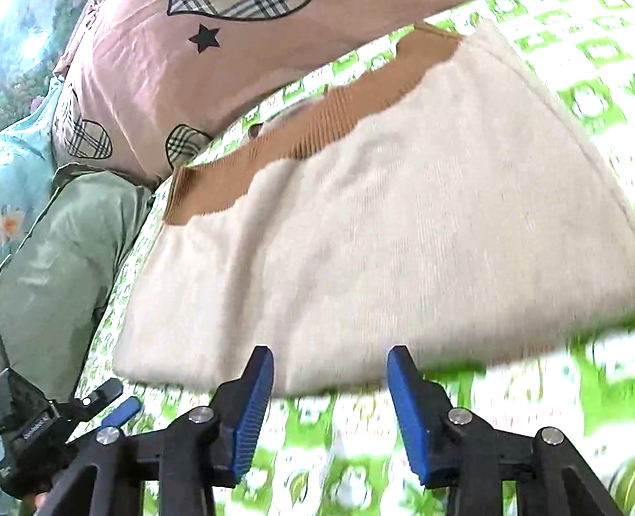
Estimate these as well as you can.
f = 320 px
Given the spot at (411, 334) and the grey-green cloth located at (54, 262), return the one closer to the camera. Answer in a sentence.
Of the spot at (411, 334) and the grey-green cloth located at (54, 262), the shallower in depth is the spot at (411, 334).
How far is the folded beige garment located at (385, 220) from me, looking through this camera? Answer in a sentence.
The folded beige garment located at (385, 220) appears at a camera distance of 180 millimetres.
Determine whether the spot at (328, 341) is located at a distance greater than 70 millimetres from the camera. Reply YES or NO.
YES
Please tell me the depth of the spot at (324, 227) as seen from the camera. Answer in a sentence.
In this image, the depth of the spot at (324, 227) is roughly 213 millimetres.
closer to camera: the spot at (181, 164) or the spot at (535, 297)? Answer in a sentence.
Of the spot at (181, 164) and the spot at (535, 297), nearest the camera position is the spot at (535, 297).
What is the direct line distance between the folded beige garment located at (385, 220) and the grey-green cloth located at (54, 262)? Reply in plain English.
Straight-line distance, the folded beige garment located at (385, 220) to the grey-green cloth located at (54, 262): 637 millimetres.
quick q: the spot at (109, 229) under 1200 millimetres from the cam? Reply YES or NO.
YES
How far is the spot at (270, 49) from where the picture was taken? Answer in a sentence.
Along the camera's viewing axis, the spot at (270, 49) is 361 millimetres out.
